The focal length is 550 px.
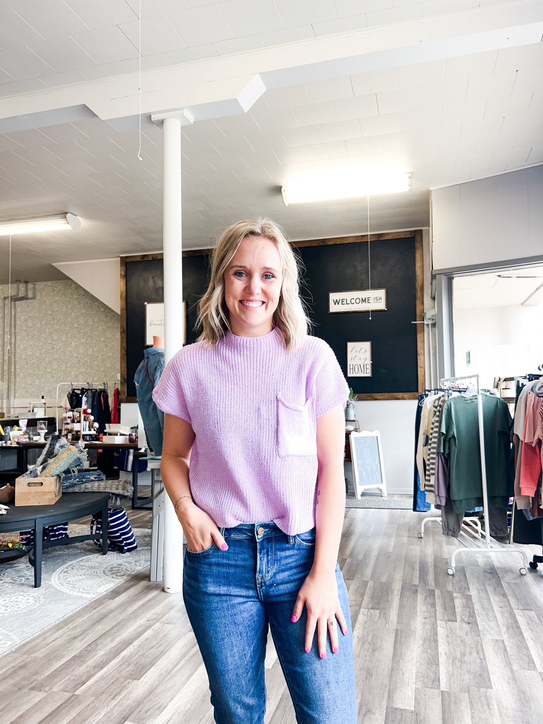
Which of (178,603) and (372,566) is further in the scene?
(372,566)

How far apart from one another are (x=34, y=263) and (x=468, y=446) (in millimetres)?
7309

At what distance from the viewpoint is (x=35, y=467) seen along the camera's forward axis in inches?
165

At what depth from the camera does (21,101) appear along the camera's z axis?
152 inches

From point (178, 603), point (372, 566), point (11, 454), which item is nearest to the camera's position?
point (178, 603)

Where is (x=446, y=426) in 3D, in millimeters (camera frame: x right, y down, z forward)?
(1267, 467, 3955)

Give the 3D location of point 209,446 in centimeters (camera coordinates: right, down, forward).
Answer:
(-12, 16, 105)

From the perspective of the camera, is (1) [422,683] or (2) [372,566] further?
(2) [372,566]

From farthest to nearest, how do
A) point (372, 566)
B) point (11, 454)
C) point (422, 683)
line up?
point (11, 454) → point (372, 566) → point (422, 683)

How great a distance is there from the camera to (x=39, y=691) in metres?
2.27

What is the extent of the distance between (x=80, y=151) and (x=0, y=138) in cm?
63

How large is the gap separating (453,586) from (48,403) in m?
8.25

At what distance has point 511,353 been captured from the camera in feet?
17.3

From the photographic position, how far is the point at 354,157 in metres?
4.97

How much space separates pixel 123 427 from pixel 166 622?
4043 mm

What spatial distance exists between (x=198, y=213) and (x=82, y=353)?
4.42 meters

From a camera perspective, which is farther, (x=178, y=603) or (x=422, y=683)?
(x=178, y=603)

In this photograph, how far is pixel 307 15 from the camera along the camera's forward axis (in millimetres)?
3074

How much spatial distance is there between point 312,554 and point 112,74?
365 centimetres

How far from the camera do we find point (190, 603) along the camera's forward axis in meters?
1.05

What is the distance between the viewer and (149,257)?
8.07m

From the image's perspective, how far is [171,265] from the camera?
3.52 meters

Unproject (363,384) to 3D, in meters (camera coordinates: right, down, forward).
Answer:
(1.20, 0.29, 7.14)
